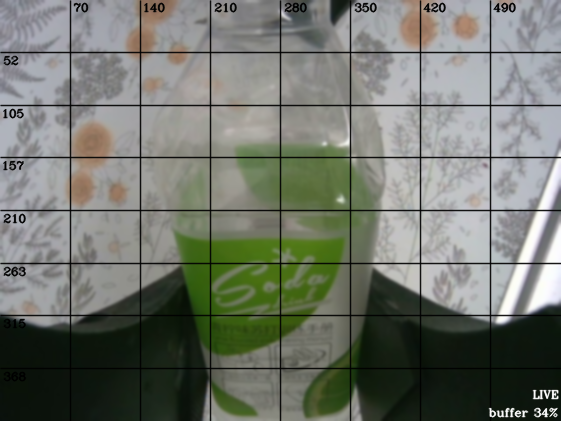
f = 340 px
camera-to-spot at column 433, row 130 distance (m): 0.283
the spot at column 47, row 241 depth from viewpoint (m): 0.318
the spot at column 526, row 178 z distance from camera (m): 0.272
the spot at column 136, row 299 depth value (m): 0.090
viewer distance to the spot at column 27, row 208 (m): 0.323
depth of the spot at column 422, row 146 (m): 0.283
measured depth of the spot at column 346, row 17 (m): 0.297
